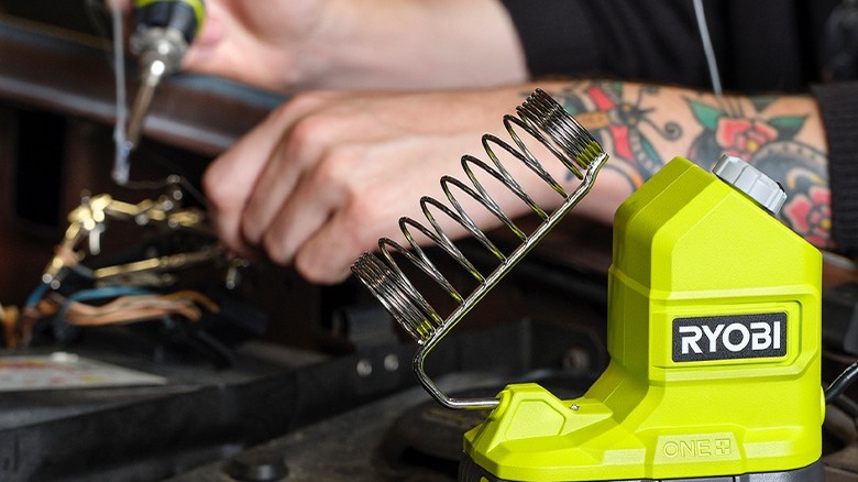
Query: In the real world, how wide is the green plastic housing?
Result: Roughly 93mm
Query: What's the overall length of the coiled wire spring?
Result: Roughly 98mm
